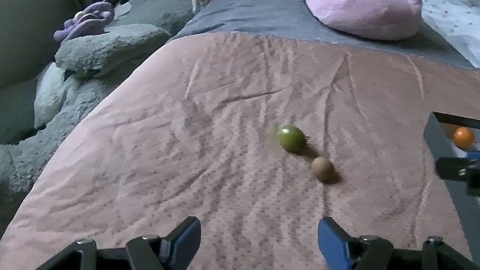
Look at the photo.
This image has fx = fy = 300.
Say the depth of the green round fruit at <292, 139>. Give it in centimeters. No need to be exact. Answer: 36
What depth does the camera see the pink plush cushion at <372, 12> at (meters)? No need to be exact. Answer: 0.62
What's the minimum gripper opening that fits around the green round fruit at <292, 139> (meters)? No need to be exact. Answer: 0.04
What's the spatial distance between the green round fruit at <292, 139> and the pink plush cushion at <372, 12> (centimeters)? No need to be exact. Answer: 47
